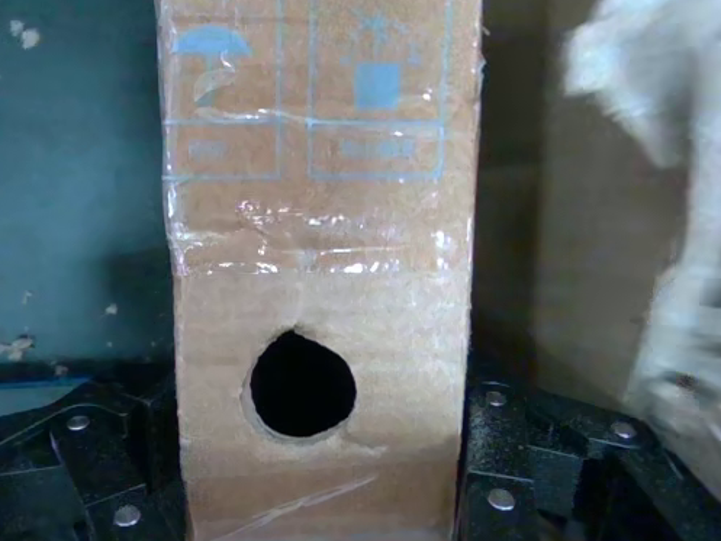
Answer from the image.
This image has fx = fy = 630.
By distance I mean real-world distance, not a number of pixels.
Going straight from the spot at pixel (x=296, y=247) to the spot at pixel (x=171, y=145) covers 26 mm.
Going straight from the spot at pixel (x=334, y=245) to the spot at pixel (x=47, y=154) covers 152 mm.
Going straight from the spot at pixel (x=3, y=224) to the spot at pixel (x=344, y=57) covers 164 mm.
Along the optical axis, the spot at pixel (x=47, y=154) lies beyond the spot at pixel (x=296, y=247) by 106 mm.
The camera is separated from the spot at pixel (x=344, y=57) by 103 mm.
